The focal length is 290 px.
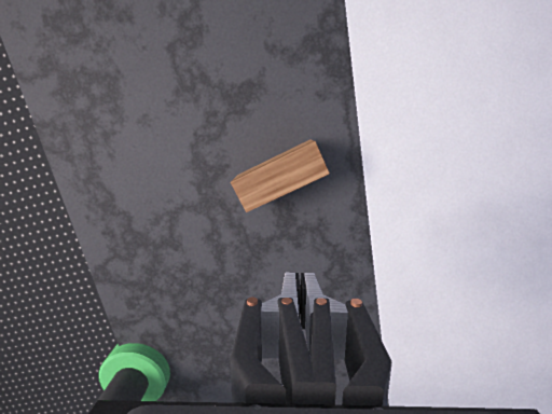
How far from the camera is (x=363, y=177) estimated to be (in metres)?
0.336

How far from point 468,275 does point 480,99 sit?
0.683ft

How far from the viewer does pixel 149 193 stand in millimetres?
346

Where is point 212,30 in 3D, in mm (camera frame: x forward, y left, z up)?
(301, 65, 181)

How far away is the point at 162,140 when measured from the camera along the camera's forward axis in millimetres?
330

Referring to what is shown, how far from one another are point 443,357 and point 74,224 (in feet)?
1.670

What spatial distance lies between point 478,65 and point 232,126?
10.45 inches

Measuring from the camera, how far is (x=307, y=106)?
12.51 inches

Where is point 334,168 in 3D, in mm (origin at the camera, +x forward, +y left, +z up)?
(335, -67, 44)

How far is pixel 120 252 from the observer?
36.7cm

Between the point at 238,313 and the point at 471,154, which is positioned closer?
the point at 471,154

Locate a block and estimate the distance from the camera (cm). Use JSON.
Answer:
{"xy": [279, 175], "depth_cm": 28.8}

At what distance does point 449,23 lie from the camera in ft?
0.967

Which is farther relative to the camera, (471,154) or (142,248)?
(142,248)

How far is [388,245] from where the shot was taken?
1.173 ft

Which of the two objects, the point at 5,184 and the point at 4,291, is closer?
the point at 5,184

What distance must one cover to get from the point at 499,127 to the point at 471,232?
0.398ft

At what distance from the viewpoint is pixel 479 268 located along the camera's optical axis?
0.363 meters
